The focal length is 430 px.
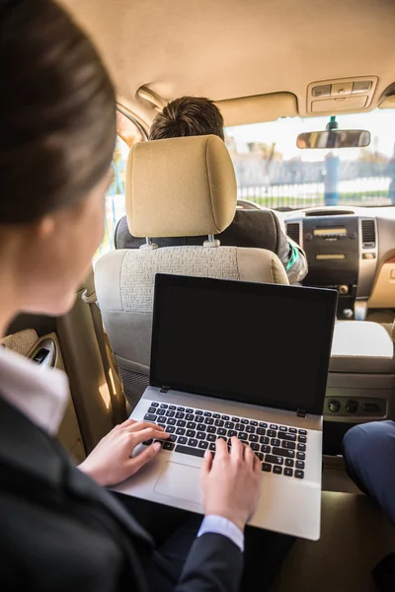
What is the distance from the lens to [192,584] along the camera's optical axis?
0.68 metres

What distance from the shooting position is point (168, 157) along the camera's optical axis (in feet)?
4.10

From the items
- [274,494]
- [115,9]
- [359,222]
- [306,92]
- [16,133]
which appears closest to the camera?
[16,133]

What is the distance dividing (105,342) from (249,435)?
101cm

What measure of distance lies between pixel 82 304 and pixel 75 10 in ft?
3.46

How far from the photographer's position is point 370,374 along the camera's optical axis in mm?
1603

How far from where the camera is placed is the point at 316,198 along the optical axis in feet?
11.0

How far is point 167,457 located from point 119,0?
56.1 inches

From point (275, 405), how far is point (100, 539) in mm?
754

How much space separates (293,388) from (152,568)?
0.58m

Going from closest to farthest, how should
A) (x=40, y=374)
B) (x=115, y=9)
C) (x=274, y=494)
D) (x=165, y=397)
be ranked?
(x=40, y=374), (x=274, y=494), (x=165, y=397), (x=115, y=9)

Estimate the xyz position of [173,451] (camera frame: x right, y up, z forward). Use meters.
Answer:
(-0.06, -0.37, 1.03)

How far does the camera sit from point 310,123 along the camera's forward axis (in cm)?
287

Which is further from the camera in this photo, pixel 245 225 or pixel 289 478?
pixel 245 225

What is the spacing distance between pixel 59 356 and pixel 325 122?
226cm

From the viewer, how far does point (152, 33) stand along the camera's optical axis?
5.46 feet

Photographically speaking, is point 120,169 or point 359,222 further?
point 359,222

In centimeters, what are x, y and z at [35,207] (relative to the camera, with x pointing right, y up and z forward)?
(-17, 9, 46)

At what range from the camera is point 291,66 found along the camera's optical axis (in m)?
2.07

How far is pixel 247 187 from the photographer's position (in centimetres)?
336

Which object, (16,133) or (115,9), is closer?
(16,133)

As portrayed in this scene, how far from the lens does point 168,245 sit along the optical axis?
1454 millimetres

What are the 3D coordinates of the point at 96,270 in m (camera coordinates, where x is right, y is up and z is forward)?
(-0.35, 0.09, 1.48)
